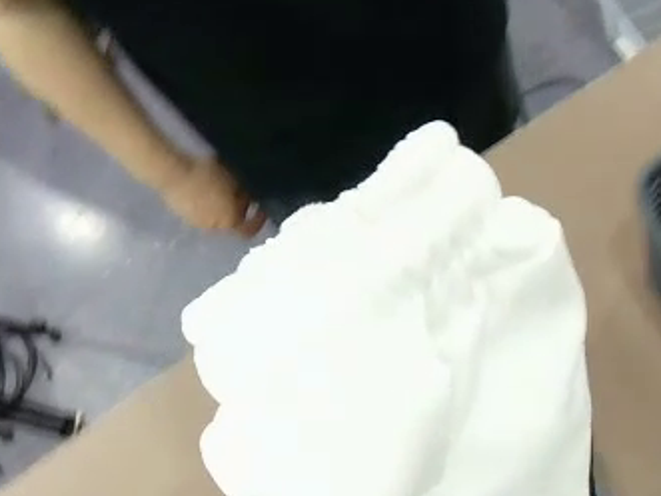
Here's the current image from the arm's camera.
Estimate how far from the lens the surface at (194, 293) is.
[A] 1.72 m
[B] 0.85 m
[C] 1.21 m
[A] 1.72 m
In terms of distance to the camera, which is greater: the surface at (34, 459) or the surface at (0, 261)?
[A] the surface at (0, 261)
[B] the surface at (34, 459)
[A] the surface at (0, 261)
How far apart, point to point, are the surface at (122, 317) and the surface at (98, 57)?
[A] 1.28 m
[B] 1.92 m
[A] 1.28 m
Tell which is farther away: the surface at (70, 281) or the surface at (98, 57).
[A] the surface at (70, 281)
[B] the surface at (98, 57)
[A] the surface at (70, 281)
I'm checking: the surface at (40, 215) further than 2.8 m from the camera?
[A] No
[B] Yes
[A] No
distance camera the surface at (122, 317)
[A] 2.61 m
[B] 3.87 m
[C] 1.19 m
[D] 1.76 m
[D] 1.76 m
